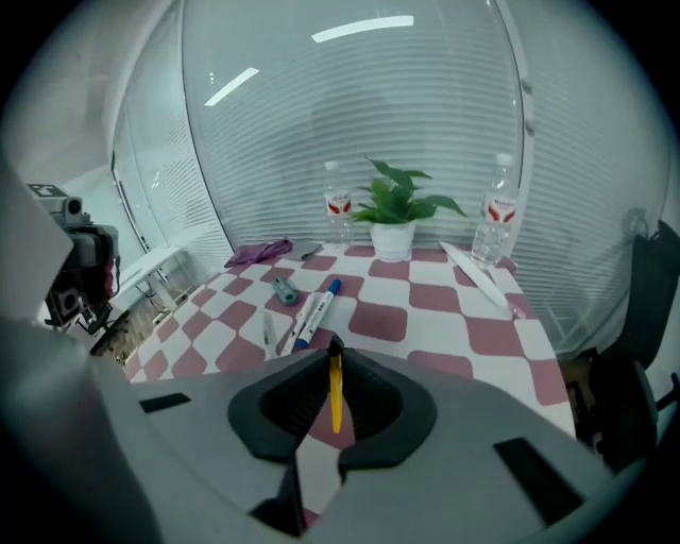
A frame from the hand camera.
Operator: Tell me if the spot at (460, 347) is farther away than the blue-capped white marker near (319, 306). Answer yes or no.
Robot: no
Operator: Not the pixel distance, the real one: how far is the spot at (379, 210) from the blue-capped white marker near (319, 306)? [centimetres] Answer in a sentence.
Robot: The straight-line distance between the spot at (379, 210) and the blue-capped white marker near (319, 306) is 21.0 centimetres.
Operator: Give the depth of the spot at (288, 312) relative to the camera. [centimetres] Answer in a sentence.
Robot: Looking through the camera, the spot at (288, 312) is about 27.8 centimetres away.
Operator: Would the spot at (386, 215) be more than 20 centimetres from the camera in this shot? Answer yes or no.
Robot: yes
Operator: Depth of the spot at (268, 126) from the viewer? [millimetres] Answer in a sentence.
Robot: In camera coordinates, the spot at (268, 126) has a depth of 378 millimetres.
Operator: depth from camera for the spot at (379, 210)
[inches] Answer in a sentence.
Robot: The camera is separated from the spot at (379, 210) by 11.6 inches.
